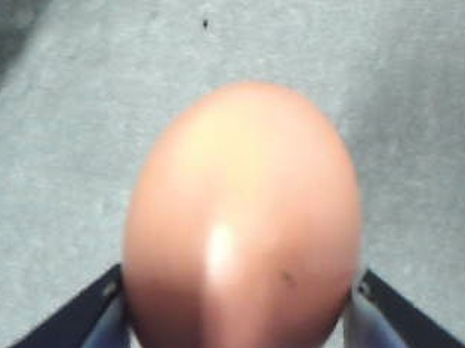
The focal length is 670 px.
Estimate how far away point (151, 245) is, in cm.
10.8
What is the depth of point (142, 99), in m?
0.296
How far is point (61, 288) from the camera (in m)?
0.279
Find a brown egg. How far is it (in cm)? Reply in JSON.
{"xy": [245, 224], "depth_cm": 10.2}
